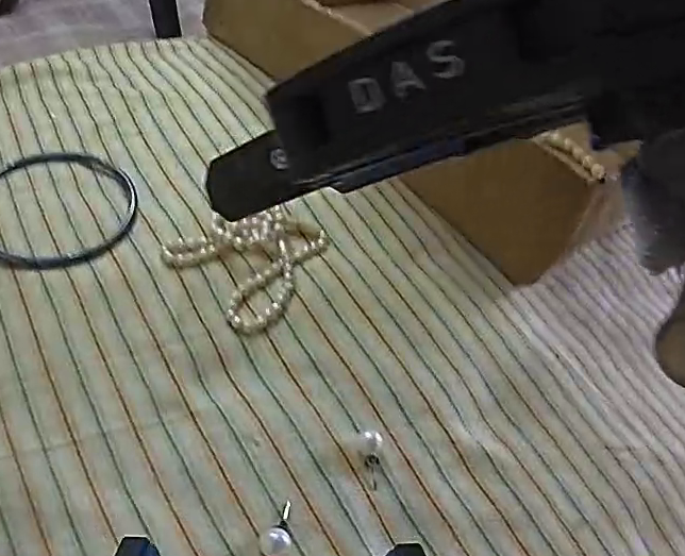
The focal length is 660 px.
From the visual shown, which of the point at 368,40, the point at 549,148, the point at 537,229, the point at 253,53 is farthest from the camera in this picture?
the point at 253,53

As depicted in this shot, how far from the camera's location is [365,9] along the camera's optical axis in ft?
1.437

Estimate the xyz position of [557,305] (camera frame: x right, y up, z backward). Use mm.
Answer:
(93, -9, -272)

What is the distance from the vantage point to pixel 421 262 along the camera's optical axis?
267 mm

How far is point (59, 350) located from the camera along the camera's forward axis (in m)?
0.196

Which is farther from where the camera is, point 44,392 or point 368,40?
point 44,392

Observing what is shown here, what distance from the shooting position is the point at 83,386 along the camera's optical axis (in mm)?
190

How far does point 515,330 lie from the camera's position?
0.830 ft

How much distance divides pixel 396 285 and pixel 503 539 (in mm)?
104

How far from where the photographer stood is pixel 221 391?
203 mm

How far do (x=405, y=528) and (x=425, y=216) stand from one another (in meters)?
0.146

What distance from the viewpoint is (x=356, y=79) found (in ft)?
0.343

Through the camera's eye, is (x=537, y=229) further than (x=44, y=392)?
Yes

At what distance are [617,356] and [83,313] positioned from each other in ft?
0.692

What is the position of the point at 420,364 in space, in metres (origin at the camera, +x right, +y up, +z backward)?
(0.028, -0.030, -0.230)

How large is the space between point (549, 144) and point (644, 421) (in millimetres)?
113

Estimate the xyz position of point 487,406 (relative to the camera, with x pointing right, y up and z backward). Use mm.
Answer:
(52, -44, -226)

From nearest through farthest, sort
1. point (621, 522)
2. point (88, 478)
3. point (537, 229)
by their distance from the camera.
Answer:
1. point (88, 478)
2. point (621, 522)
3. point (537, 229)

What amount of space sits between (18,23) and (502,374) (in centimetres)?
34.6

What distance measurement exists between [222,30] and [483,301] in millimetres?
219

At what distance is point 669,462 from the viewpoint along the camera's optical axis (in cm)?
22.7

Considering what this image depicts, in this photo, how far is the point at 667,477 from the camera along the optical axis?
22.1cm

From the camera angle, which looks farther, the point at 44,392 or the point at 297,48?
the point at 297,48
